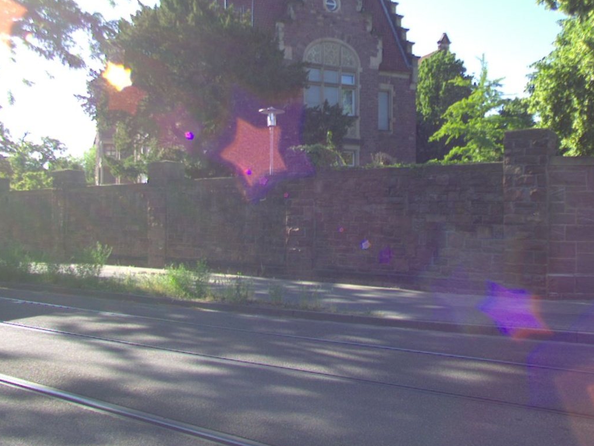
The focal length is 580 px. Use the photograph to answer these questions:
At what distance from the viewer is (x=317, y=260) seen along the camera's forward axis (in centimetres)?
1245

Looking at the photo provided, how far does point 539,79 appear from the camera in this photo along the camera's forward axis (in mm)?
20196

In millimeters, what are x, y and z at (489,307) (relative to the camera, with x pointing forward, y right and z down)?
(9039, 2996, 1262)

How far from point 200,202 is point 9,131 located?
39322mm

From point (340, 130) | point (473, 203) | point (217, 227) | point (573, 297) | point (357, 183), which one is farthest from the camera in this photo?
point (340, 130)

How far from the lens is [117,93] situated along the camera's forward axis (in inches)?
808

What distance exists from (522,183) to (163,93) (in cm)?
1626

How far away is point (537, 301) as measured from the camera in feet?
30.5

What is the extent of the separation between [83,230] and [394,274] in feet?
34.8

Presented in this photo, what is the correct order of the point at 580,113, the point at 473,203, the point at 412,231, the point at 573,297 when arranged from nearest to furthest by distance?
the point at 573,297 → the point at 473,203 → the point at 412,231 → the point at 580,113

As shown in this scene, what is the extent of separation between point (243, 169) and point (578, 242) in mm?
15718

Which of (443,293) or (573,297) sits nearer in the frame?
(573,297)

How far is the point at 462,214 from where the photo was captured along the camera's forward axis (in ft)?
34.3

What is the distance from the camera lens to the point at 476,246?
33.7 ft

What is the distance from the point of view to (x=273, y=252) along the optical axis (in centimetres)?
1312

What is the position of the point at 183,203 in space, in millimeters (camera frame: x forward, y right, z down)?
(15000, -2920, -501)

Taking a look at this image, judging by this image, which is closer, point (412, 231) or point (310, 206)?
point (412, 231)

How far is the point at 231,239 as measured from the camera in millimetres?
13979

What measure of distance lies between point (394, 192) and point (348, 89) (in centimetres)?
2408

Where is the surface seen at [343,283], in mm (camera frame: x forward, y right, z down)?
(11914, 962, 1190)

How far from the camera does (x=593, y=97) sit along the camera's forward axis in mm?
17944

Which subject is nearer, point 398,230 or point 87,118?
point 398,230

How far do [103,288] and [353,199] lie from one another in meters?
5.34
